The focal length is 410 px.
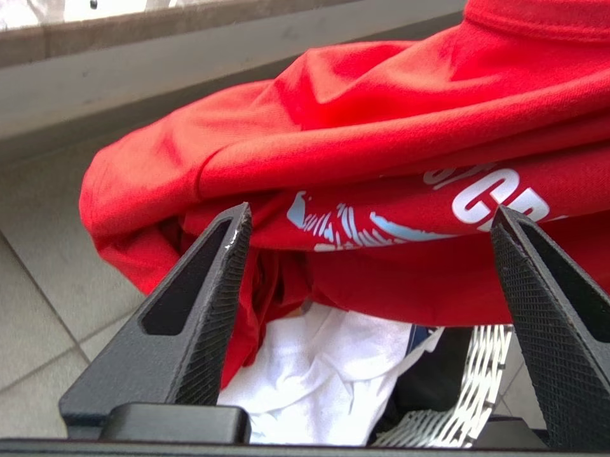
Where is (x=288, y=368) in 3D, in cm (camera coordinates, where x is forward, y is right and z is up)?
(30.3, -1.1, -10.3)

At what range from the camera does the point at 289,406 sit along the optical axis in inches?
11.80

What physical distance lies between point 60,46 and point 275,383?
33.7 centimetres

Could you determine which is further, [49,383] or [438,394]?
[49,383]

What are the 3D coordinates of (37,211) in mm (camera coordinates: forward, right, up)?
(564, -346, 23)

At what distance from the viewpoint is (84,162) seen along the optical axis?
1.998 ft

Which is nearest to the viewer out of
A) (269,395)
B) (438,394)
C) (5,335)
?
(269,395)

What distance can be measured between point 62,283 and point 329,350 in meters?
0.408

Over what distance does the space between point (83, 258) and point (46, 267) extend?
43 mm

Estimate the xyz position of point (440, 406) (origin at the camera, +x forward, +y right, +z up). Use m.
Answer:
(0.409, 0.139, -0.183)

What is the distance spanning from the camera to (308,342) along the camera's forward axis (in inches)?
12.41

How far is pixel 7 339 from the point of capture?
0.516 m

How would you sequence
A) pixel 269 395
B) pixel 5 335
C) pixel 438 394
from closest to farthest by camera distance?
pixel 269 395 → pixel 438 394 → pixel 5 335

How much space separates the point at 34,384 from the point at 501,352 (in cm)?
54.6

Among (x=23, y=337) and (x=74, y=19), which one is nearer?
(x=74, y=19)

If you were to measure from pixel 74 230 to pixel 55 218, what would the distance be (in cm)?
2.7

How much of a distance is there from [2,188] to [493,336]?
627mm

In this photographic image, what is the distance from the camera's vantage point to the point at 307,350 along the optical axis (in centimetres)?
31.4

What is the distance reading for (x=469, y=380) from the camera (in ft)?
1.394

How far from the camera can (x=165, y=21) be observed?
1.379 feet

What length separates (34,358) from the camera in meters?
0.523

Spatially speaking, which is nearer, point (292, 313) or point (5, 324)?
point (292, 313)

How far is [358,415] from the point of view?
0.326 m
